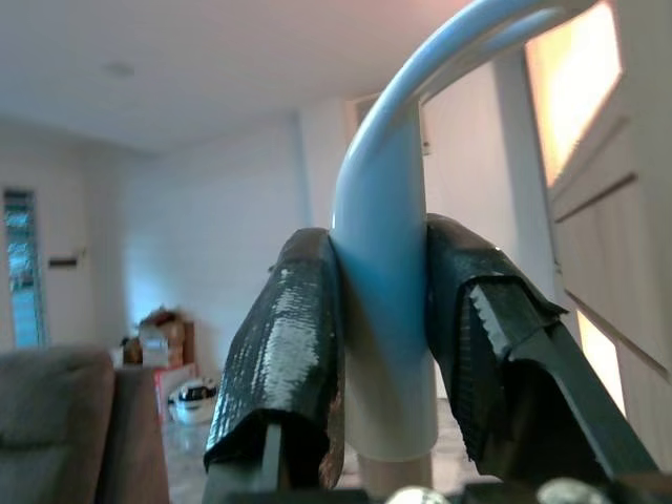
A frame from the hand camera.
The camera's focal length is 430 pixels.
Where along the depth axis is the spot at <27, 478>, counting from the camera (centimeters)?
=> 84.2 centimeters
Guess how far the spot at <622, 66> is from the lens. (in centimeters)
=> 83.4 centimeters
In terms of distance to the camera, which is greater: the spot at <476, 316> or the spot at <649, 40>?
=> the spot at <649, 40>
